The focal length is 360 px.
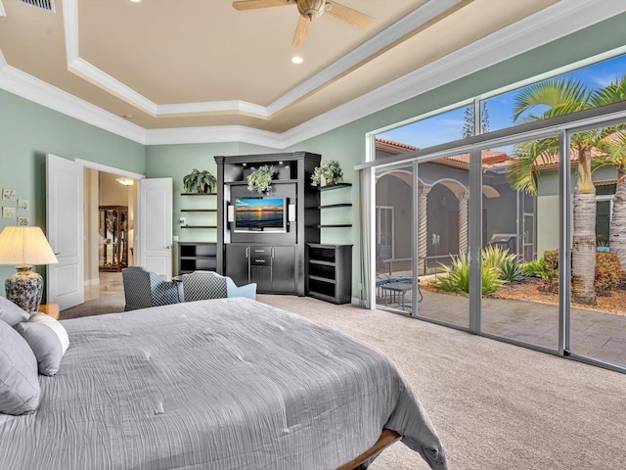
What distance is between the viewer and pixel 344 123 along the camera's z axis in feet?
19.0

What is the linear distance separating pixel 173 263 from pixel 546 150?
6.15m

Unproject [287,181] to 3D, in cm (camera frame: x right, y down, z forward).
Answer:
(-46, -94, 628)

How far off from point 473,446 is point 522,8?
3506 millimetres

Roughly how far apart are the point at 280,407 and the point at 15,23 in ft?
13.9

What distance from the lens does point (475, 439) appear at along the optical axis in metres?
2.03

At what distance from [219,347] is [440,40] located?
3.63m

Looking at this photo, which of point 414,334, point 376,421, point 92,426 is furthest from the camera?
point 414,334

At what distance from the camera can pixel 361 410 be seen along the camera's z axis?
1.48 m

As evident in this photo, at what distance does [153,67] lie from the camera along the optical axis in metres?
4.58

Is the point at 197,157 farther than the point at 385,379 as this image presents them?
Yes

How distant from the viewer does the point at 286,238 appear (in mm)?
6348

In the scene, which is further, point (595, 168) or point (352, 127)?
point (352, 127)

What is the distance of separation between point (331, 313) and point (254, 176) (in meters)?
2.82

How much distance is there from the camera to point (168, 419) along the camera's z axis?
113 cm

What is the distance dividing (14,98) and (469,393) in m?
5.80

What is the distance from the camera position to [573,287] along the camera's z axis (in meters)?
3.33

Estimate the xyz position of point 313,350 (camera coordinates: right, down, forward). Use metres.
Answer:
(0.00, 0.56, 1.73)

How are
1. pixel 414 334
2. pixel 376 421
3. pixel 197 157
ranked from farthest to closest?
pixel 197 157
pixel 414 334
pixel 376 421

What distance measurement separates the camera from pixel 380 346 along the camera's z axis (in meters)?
3.64

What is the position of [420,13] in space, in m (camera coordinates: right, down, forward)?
(1.01, -2.09, 3.37)

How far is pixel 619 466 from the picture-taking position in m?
1.82

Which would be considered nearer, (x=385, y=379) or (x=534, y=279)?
(x=385, y=379)
